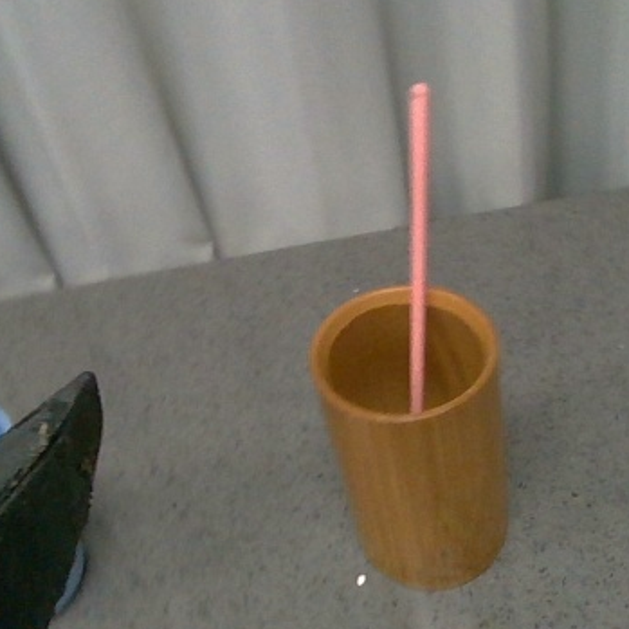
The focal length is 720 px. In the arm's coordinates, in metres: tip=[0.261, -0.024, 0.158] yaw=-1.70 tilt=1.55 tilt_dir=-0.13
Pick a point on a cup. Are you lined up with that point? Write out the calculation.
Cup: pixel (422, 473)
Spot straight below the gripper: below the image
Offset right in the image: about 0.002 m
Offset up in the image: about 0.128 m
Image right, in the arm's axes = (cos(yaw), sin(yaw)) = (cos(-1.70), sin(-1.70)) = (-0.129, -0.992)
Image up, in the arm's axes = (-sin(yaw), cos(yaw)) = (0.992, -0.129)
Move = offset right * image right + offset up * image up = 0.002 * (-0.129, -0.992) + 0.128 * (0.992, -0.129) = (0.127, -0.018) m
Target = tip + move = (0.261, -0.024) + (0.127, -0.018) = (0.388, -0.042) m
Distance to move = sqrt(0.127^2 + (-0.018)^2) = 0.128 m
Lined up (within 0.02 m)? 0.128 >= 0.02, so no
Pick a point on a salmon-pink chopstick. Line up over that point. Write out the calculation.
Salmon-pink chopstick: pixel (419, 94)
Spot straight below the gripper: below the image
Offset right in the image: about 0.027 m
Offset up in the image: about 0.227 m
Image right, in the arm's axes = (cos(yaw), sin(yaw)) = (cos(-1.70), sin(-1.70)) = (-0.129, -0.992)
Image up, in the arm's axes = (-sin(yaw), cos(yaw)) = (0.992, -0.129)
Move = offset right * image right + offset up * image up = 0.027 * (-0.129, -0.992) + 0.227 * (0.992, -0.129) = (0.222, -0.056) m
Target = tip + move = (0.261, -0.024) + (0.222, -0.056) = (0.483, -0.080) m
Distance to move = sqrt(0.222^2 + (-0.056)^2) = 0.229 m
Lined up already (within 0.02 m)? 0.229 >= 0.02, so no
